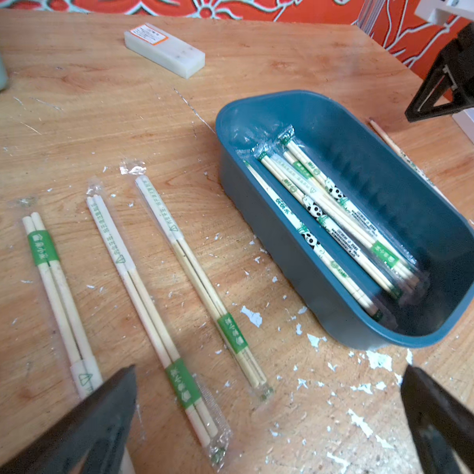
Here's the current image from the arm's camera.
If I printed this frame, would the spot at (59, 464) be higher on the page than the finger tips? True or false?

false

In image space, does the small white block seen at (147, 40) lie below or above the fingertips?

above

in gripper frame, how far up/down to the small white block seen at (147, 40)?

up by 14.0 cm

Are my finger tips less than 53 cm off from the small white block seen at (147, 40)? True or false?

true

